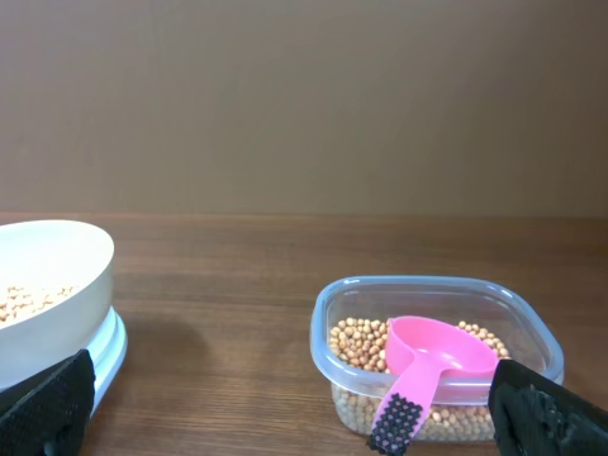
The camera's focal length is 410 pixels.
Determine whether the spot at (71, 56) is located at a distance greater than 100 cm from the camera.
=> Nope
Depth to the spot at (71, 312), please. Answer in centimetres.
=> About 27.3 cm.
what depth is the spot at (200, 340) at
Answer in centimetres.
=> 38.2 cm, roughly.
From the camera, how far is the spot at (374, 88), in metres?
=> Looks like 0.552 m.
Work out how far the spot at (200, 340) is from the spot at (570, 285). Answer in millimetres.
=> approx 407 mm
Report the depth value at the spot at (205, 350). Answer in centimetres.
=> That's 37.0 cm.
